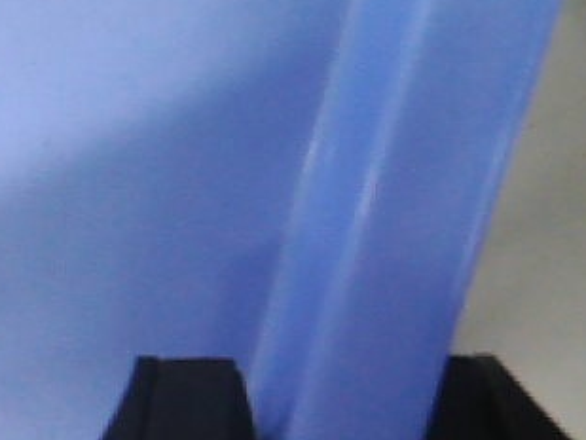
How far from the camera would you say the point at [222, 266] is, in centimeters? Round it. 17
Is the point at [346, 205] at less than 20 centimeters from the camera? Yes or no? yes
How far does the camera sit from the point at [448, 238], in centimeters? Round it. 10
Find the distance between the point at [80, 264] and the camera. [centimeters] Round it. 17
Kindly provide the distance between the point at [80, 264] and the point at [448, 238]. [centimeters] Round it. 9
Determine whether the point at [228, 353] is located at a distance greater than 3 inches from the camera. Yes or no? yes
